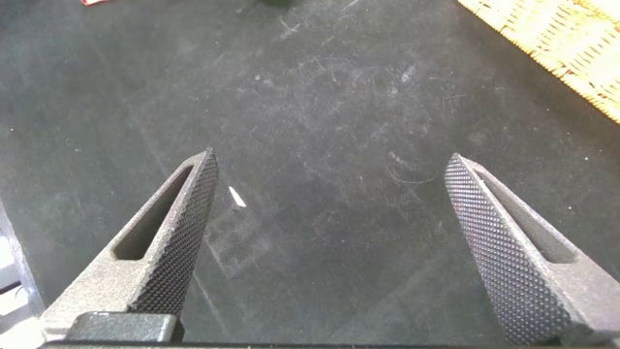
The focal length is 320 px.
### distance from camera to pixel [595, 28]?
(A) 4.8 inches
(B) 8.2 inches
(B) 8.2 inches

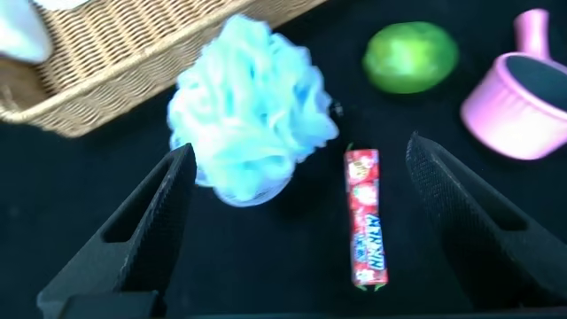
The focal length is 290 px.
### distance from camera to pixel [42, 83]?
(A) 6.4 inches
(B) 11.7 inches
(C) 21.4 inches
(B) 11.7 inches

